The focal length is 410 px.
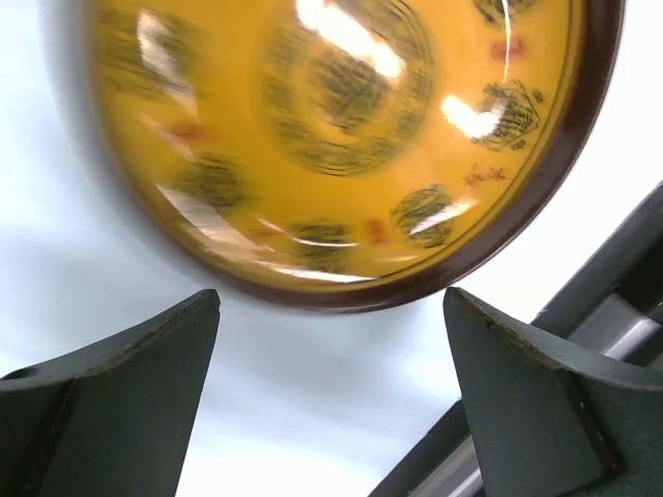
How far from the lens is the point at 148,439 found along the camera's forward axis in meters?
0.10

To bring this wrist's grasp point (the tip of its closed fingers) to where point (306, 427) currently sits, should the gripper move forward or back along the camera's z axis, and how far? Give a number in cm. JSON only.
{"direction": "forward", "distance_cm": 5.0}

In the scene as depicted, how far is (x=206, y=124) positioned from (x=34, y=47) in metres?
0.06

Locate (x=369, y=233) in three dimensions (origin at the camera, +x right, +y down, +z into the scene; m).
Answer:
(0.013, -0.007, 0.153)

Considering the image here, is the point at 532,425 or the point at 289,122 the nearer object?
the point at 532,425

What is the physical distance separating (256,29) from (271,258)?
76 mm

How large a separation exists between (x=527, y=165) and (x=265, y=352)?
0.13 m

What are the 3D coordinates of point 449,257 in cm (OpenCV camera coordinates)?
(4.4, 0.2, 15.6)

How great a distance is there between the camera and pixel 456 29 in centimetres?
12.6

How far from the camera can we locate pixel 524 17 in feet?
0.41

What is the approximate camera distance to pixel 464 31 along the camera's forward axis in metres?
0.13

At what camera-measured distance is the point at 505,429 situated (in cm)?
9.8

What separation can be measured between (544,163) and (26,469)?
16.0 cm

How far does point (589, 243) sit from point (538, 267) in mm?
22

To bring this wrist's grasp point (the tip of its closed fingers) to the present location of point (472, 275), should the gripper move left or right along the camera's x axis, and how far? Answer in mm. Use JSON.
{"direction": "right", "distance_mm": 59}

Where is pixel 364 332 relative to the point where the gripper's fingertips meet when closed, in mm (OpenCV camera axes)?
(14, 17, 26)

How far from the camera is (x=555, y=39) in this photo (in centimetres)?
12.7

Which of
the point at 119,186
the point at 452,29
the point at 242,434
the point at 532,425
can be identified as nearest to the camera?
the point at 532,425

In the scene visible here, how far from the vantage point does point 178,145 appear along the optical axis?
13.4 centimetres

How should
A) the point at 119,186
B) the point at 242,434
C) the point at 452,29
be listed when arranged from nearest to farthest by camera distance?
the point at 452,29 < the point at 119,186 < the point at 242,434

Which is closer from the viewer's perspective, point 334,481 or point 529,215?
point 529,215

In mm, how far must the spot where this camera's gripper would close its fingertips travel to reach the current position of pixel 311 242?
22

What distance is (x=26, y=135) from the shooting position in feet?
0.46

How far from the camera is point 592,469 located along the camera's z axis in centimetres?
6.7

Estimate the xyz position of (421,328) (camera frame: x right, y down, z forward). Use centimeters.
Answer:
(3.7, 3.3, 17.6)

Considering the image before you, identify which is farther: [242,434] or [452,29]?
[242,434]

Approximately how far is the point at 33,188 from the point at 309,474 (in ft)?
0.61
